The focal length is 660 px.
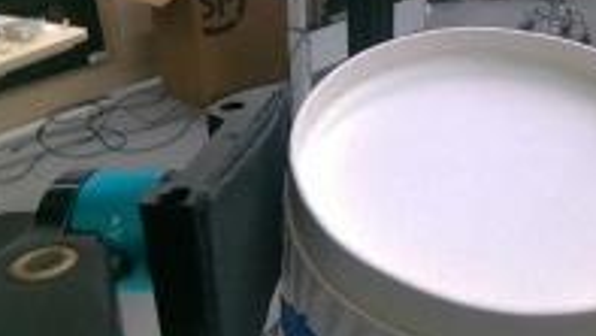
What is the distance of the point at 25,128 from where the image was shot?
106.67 inches

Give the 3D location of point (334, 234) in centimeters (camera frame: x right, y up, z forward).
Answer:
(0.4, -0.8, 7.7)

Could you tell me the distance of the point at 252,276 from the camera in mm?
88

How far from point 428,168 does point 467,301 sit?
25 millimetres

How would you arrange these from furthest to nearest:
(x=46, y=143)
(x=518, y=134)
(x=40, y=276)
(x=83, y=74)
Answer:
(x=83, y=74) > (x=46, y=143) > (x=518, y=134) > (x=40, y=276)

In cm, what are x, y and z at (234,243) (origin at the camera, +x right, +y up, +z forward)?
(-0.7, -0.9, 8.2)

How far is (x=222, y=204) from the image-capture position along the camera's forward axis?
0.079 m

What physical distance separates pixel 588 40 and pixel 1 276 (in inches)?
144.88

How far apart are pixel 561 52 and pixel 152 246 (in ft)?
0.239

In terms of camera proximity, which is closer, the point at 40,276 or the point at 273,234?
the point at 40,276

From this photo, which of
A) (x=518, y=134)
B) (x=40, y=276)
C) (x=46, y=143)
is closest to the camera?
(x=40, y=276)

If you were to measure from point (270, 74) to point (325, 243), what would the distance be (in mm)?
2836

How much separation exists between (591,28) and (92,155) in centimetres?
269.8

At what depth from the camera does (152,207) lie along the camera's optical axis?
0.254ft

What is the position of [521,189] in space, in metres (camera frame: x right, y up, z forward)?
(0.030, -0.003, 0.085)

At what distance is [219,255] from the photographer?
79 mm

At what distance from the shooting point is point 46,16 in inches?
105.40

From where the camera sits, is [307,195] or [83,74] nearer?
[307,195]

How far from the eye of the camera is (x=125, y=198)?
0.089m

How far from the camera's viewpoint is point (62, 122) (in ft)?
9.006

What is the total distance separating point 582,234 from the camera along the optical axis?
0.257 feet

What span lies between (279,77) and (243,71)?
18.3cm
